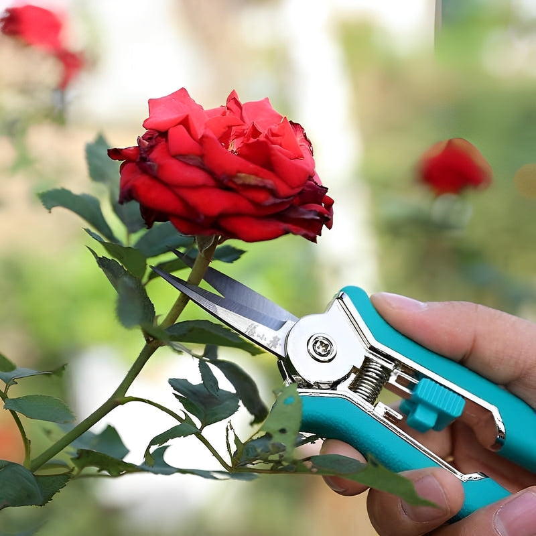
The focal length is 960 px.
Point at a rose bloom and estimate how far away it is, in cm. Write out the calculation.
Pixel: (224, 171)
Endpoints: (112, 149), (331, 199)
Span in the image = √((331 − 112)² + (199 − 149)²) = 225 px
Physical span ≈ 6.7 cm
Distance = focal length × physical span / span in the image = 960 × 6.7 / 225 = 28.6 cm
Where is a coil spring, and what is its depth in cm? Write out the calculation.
Pixel: (369, 380)
Endpoints: (362, 398), (376, 361)
Span in the image = √((376 − 362)² + (398 − 361)²) = 40 px
Physical span ≈ 1.4 cm
Distance = focal length × physical span / span in the image = 960 × 1.4 / 40 = 33.6 cm
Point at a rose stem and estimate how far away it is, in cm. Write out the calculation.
Pixel: (134, 369)
Endpoints: (35, 470), (216, 238)
Span in the image = √((216 − 35)² + (470 − 238)²) = 294 px
Physical span ≈ 9.1 cm
Distance = focal length × physical span / span in the image = 960 × 9.1 / 294 = 29.7 cm
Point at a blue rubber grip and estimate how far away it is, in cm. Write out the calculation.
Pixel: (384, 444)
Endpoints: (300, 396), (495, 500)
Span in the image = √((495 − 300)² + (500 − 396)²) = 221 px
Physical span ≈ 7.8 cm
Distance = focal length × physical span / span in the image = 960 × 7.8 / 221 = 33.9 cm
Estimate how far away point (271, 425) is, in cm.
27.3
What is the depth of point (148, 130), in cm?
29.7
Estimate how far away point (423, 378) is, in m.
0.34
